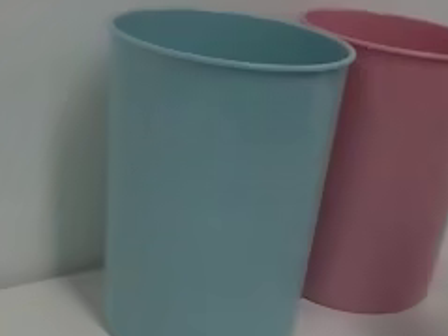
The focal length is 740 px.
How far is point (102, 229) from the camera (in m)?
0.606
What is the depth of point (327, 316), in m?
0.602
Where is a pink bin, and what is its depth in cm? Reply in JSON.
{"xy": [407, 115], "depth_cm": 54.4}
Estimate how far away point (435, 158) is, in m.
0.570
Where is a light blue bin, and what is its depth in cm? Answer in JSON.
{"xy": [220, 156], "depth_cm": 43.5}
